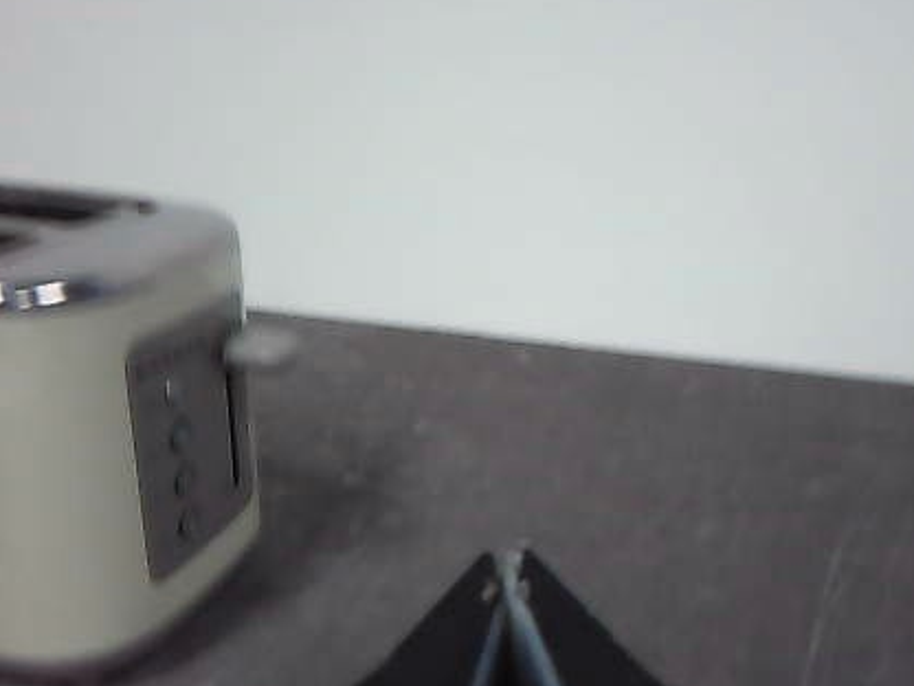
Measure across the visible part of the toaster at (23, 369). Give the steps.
Actual size ≈ 21.5 cm
Edges: (23, 187), (23, 669)
Size in pixels = 669 − 187 = 482 px
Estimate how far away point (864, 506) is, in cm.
58.9
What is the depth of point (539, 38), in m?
0.745
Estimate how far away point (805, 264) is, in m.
0.765
